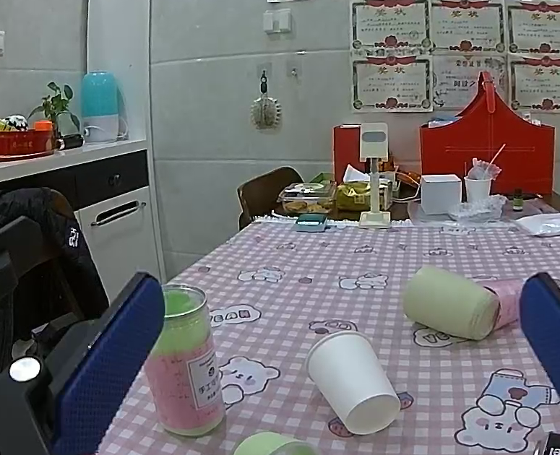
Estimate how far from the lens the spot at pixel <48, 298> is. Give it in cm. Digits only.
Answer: 118.3
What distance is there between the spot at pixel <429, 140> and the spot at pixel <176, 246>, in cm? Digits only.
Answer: 112.8
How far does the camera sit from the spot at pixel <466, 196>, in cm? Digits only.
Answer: 109.4
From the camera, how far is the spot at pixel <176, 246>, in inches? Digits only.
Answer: 73.6
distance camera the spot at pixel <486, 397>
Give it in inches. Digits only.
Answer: 15.8
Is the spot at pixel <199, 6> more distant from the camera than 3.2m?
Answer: no
